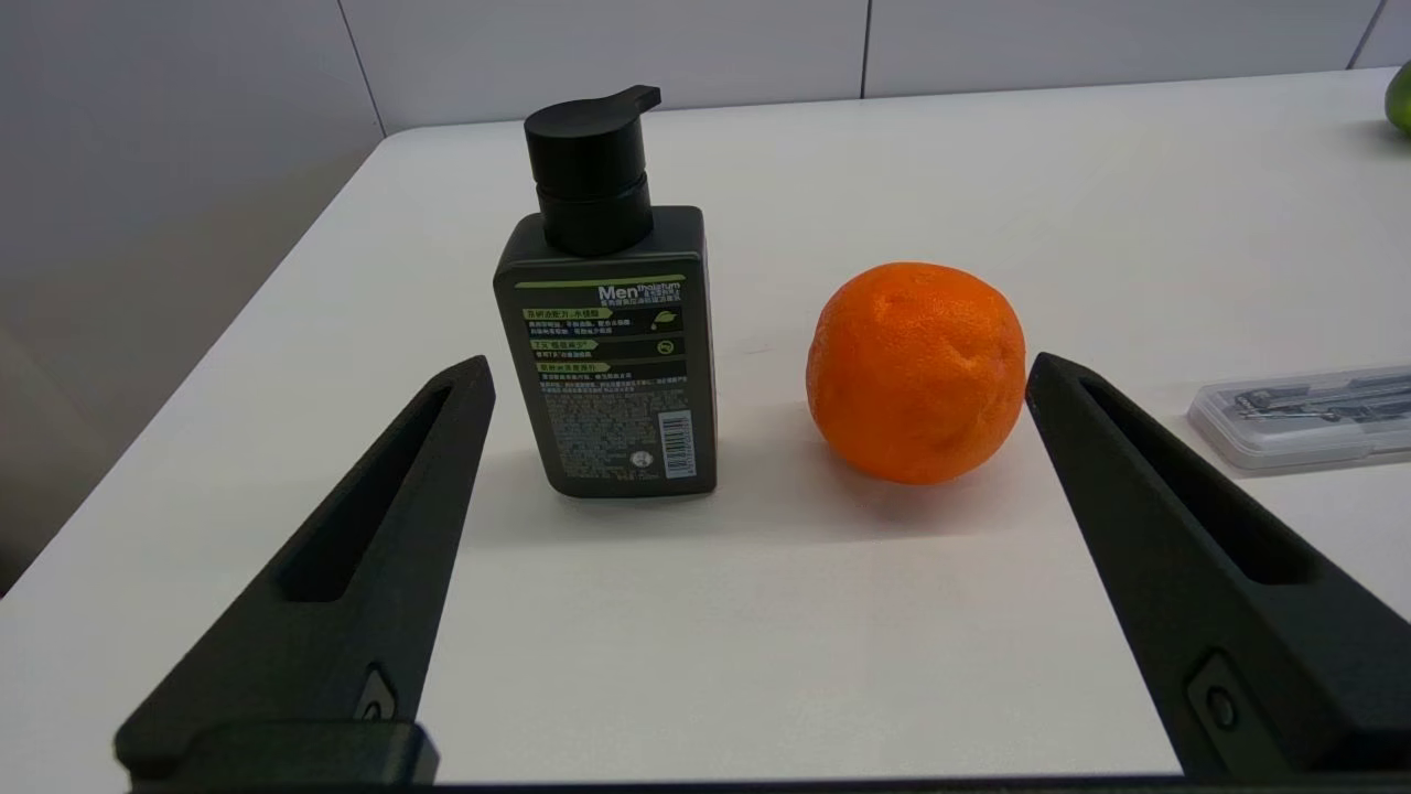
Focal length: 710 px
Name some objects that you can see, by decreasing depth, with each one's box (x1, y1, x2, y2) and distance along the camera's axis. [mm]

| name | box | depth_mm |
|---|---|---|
| clear plastic case | [1187, 365, 1411, 470] | 269 |
| orange fruit | [807, 262, 1025, 484] | 226 |
| black pump bottle | [494, 86, 717, 497] | 211 |

